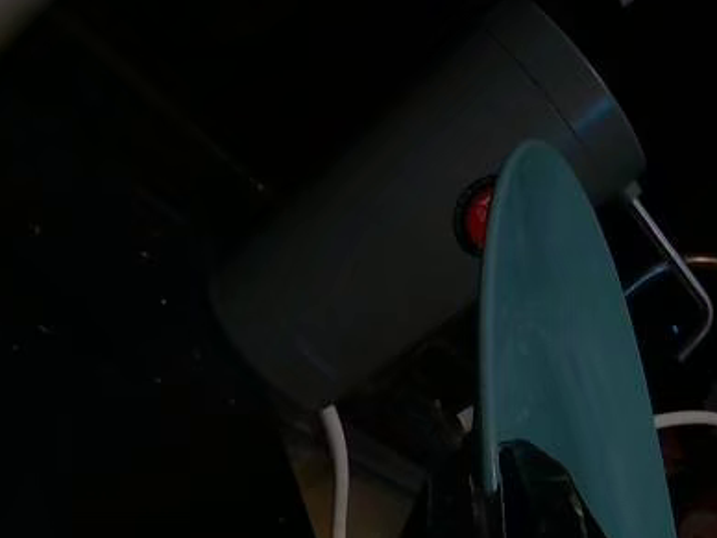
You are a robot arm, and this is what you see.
Prompt: Please report the distance between the lens and the plate at x=566, y=383.
A: 54.7 centimetres
B: 33.6 centimetres
C: 20.7 centimetres
D: 88.9 centimetres
Response: C

Prompt: Work out how far the spot at x=638, y=483 is from the camera's viewpoint.
A: 23.1 centimetres
B: 33.5 centimetres
C: 16.0 centimetres
D: 11.0 centimetres
Response: A

Prompt: Which is the more distant of the spot at x=165, y=217 and the spot at x=315, y=265?
A: the spot at x=315, y=265
B: the spot at x=165, y=217
Response: B

Prompt: Find the distance between the spot at x=348, y=272 and the camera.
A: 24.7 centimetres
B: 39.7 centimetres
Response: B

Prompt: When you look at this picture and think about how far things are from the camera, which would you say is nearer, the spot at x=405, y=119 or the spot at x=625, y=461?
A: the spot at x=625, y=461
B: the spot at x=405, y=119
Response: A

Prompt: Work out how far the spot at x=309, y=422 is from the camera's viewpoint.
A: 28.8 centimetres
B: 48.0 centimetres
Response: B

Prompt: What's the length of the vector from the plate at x=566, y=383 to the spot at x=348, y=272?
A: 66.8 centimetres
B: 20.3 centimetres
C: 11.2 centimetres
D: 36.8 centimetres
Response: B

